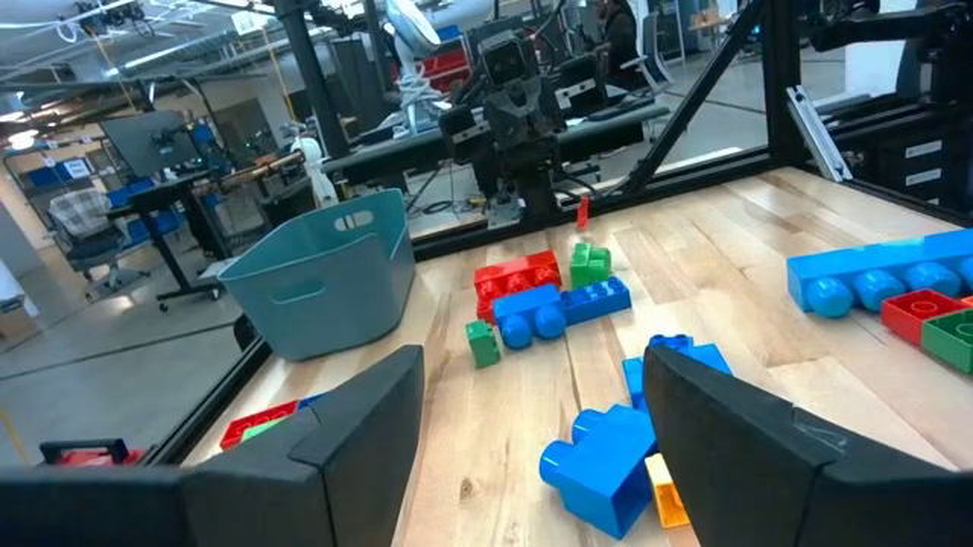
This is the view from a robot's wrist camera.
To line the gripper up with the chunky blue brick at x=599, y=298, it needs to move 3.6 inches right.
Measured left/right from the fingertips, the small yellow block at x=671, y=515 sits 3.3 inches right.
The estimated depth of the chunky blue brick at x=599, y=298 from the camera is 18.3 inches.
To be in line with the larger blue block at x=843, y=278, the fingertips should slide 10.0 inches right.
